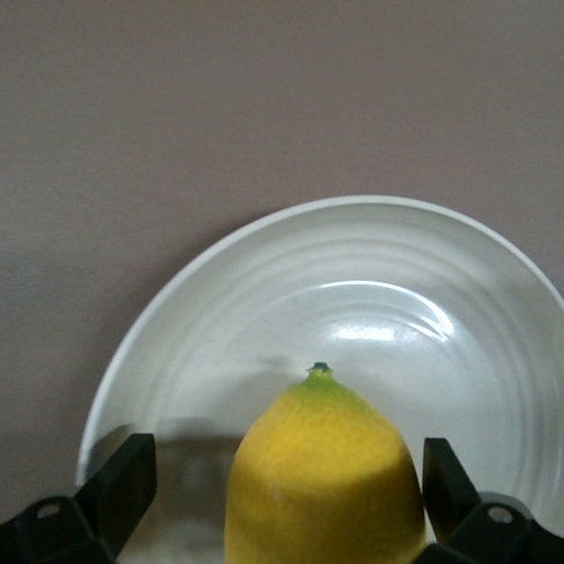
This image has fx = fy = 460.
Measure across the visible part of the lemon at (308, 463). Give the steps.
Physical size ~ 5.5 cm
Endpoints: (233, 463), (413, 463)
Size in the image = 413 - 233 = 180 px
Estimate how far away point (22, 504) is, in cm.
15.2
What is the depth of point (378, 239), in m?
0.17
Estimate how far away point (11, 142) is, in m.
0.15
